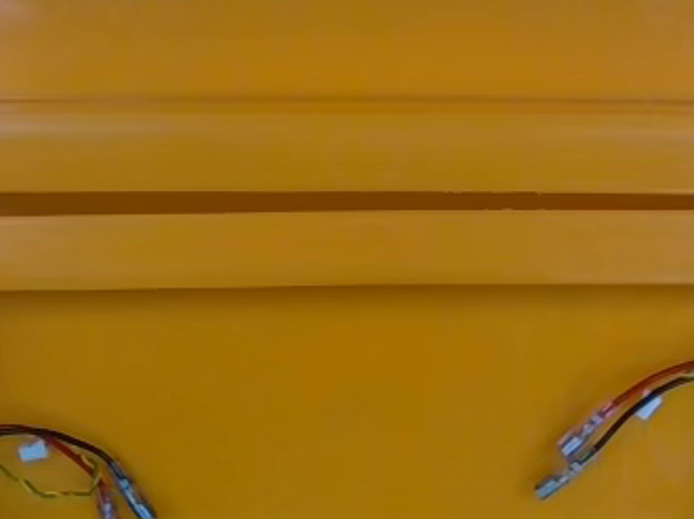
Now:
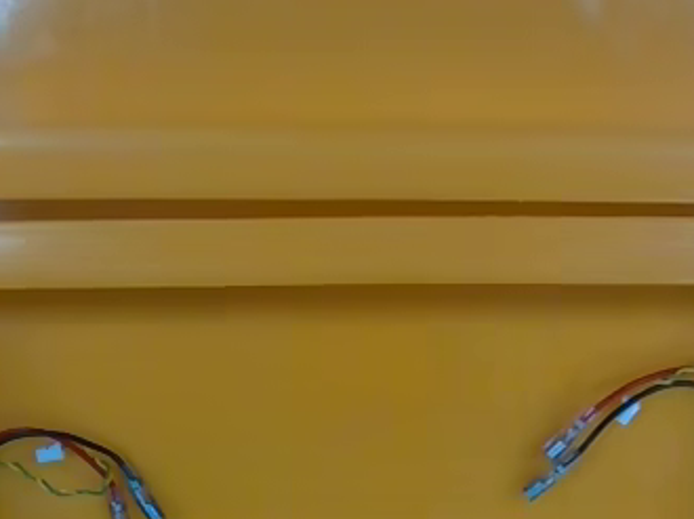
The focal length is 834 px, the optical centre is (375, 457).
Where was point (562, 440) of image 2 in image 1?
[578, 436]
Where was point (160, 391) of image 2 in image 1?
[149, 385]
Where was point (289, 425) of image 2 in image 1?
[286, 420]
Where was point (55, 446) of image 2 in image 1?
[39, 443]
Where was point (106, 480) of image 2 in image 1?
[94, 479]
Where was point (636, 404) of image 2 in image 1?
[657, 398]
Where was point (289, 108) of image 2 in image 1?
[283, 77]
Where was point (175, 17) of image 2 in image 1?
out of view
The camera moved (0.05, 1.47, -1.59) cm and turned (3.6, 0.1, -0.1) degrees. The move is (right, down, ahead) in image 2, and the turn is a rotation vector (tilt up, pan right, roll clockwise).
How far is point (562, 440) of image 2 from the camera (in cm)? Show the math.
Match in image 1: (578, 436)
Lens distortion: small
With the camera's turn undone = (578, 436) rotated by (-3.6, -0.1, 0.1) degrees = (577, 489)
Disparity in y = 489 - 440 = 49 px
Pixels from centre = 489 - 457 = 32 px
Depth = (focal length * move down - pixels from centre * move ahead) / disparity = (834 * 1.47 - 32 * (-1.59)) / 49 = (1225.98 - (-50.88)) / 49 = 1276.86 / 49 = 26.1 cm
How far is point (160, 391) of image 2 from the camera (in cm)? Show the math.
Match in image 1: (149, 385)
Lens distortion: small
With the camera's turn undone = (149, 385) rotated by (-3.6, -0.1, 0.1) degrees = (148, 437)
Disparity in y = 437 - 391 = 46 px
Pixels from centre = 437 - 457 = -20 px
Depth = (focal length * move down - pixels from centre * move ahead) / disparity = (834 * 1.47 - (-20) * (-1.59)) / 46 = (1225.98 - 31.8) / 46 = 1194.18 / 46 = 26.0 cm
